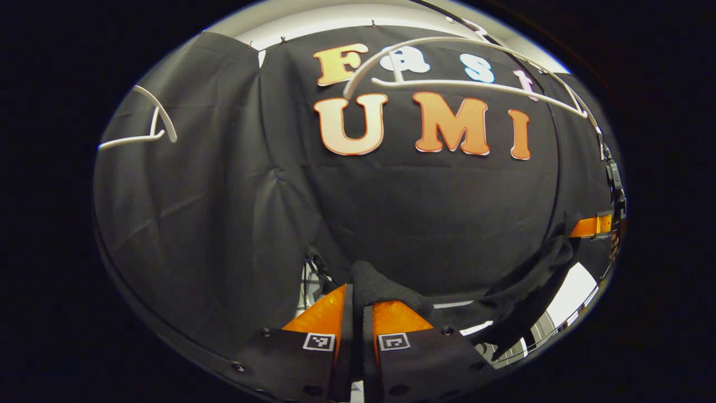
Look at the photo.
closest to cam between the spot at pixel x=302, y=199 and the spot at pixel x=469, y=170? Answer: The spot at pixel x=469, y=170
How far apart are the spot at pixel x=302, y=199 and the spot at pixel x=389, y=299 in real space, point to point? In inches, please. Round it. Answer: About 32 inches
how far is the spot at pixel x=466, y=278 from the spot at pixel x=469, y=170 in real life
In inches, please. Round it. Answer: About 28 inches
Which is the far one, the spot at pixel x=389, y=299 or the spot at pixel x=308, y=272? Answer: The spot at pixel x=308, y=272
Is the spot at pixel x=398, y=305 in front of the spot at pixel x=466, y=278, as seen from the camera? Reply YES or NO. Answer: YES
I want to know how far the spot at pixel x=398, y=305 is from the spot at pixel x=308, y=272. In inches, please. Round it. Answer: About 41 inches
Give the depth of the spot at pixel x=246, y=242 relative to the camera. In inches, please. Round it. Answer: About 24 inches
